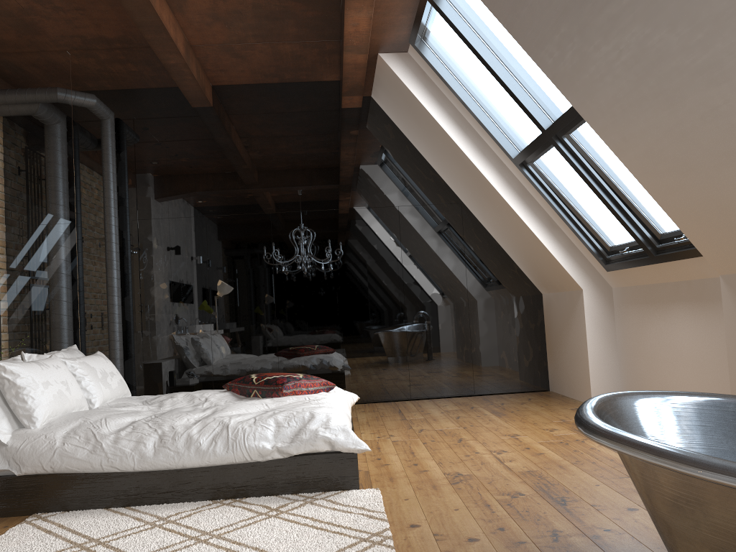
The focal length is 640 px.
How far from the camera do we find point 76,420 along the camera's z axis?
345 cm

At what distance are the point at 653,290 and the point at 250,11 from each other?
383 centimetres

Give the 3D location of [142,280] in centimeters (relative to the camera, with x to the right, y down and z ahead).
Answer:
(-228, 5, 645)

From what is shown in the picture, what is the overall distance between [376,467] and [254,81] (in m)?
4.39

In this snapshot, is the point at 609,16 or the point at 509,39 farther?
the point at 509,39

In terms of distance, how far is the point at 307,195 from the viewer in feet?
21.6

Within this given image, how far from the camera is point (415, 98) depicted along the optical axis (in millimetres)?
5614

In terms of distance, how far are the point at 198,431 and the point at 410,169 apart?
4.08 metres

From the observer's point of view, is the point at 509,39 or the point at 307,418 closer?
the point at 307,418

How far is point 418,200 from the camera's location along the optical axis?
665 cm

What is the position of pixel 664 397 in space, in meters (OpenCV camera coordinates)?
(0.95, 0.39, 2.04)

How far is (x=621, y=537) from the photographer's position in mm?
2412

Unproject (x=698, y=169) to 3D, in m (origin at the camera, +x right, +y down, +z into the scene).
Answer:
(1.59, -0.51, 3.07)

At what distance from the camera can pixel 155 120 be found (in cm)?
656

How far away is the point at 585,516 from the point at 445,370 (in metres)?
3.87

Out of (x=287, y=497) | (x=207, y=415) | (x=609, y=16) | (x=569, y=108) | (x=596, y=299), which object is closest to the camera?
(x=609, y=16)

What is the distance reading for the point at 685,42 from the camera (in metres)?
2.57

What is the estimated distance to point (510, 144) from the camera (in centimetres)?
533

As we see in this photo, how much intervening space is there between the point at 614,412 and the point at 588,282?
380cm

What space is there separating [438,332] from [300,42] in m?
3.11

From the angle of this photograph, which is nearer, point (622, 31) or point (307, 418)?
point (622, 31)

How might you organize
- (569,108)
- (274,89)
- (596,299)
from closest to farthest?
1. (569,108)
2. (596,299)
3. (274,89)

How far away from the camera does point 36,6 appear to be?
15.7 feet
